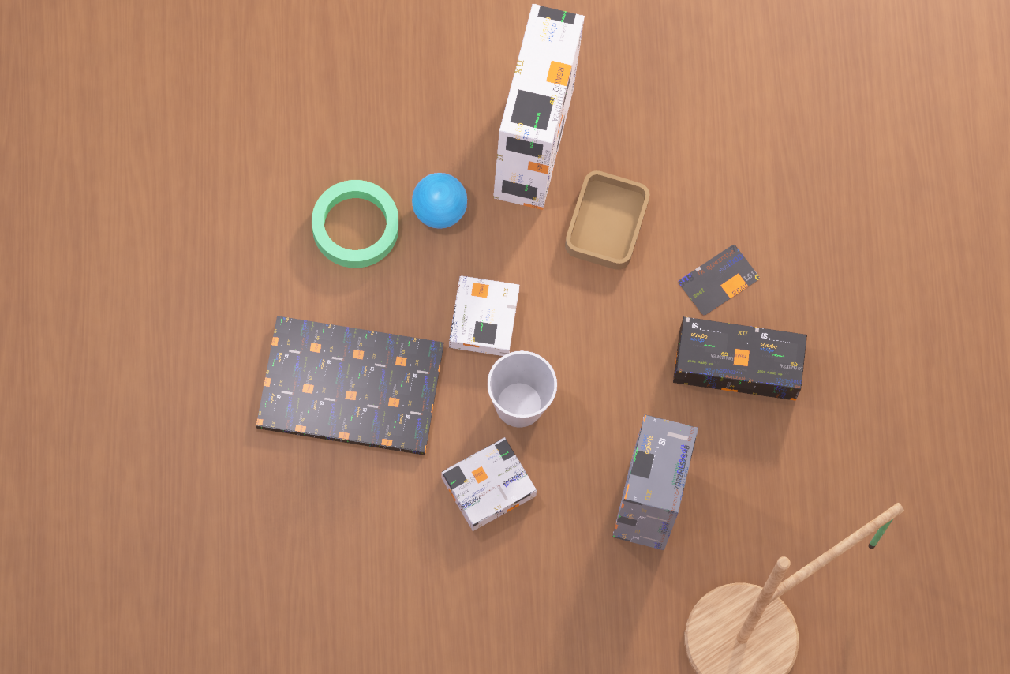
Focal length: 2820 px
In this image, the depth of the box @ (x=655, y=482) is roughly 10.3 feet.
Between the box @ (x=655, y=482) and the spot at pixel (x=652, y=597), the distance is 0.6 feet.
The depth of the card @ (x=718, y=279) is 11.2 feet.
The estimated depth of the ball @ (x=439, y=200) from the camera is 11.0 feet.
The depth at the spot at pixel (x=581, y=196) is 11.2 feet.
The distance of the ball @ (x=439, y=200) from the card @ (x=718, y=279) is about 1.2 feet.
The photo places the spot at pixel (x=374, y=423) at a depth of 10.9 feet.
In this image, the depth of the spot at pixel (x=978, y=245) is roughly 11.3 feet.
